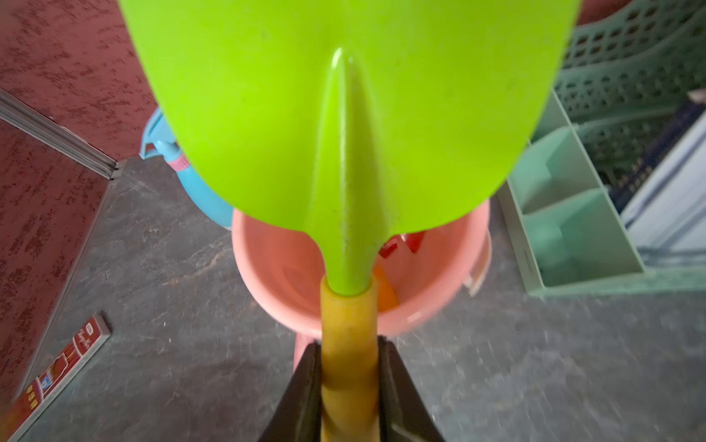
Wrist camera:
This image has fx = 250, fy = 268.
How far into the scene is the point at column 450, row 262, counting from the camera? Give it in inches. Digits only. 6.7
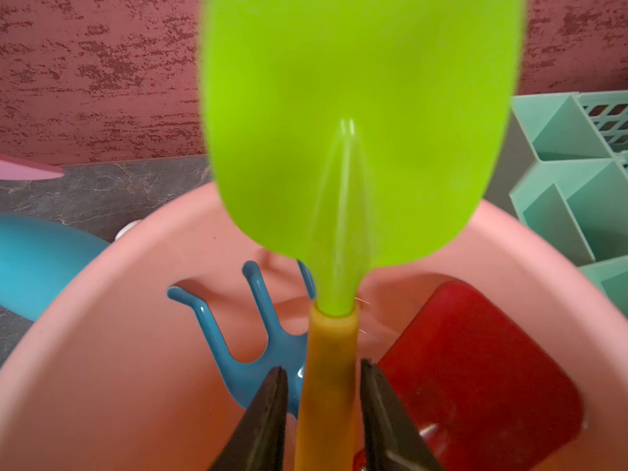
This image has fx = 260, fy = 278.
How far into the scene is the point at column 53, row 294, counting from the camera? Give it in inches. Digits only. 8.6
